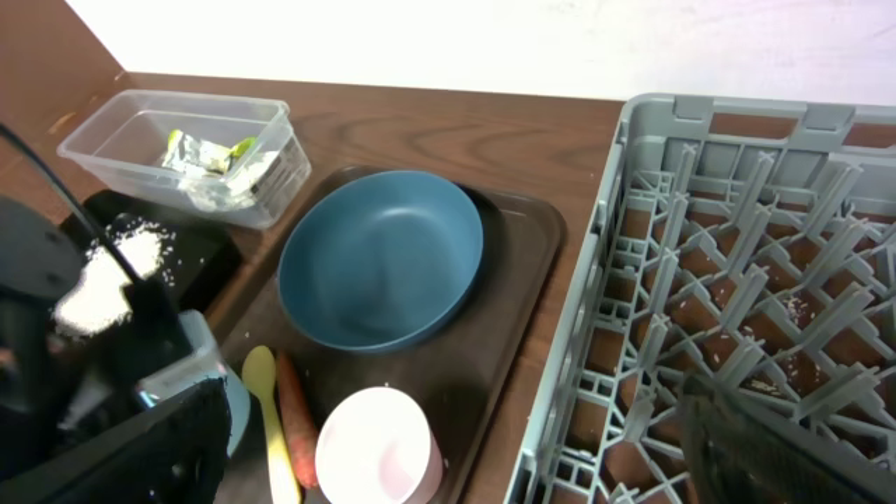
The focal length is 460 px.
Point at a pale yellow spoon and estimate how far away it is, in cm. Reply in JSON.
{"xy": [259, 368], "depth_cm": 43.0}
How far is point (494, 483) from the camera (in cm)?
33.6
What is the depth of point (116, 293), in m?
0.539
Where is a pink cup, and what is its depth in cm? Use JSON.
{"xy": [378, 457], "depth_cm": 28.4}
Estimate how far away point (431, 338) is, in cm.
41.6
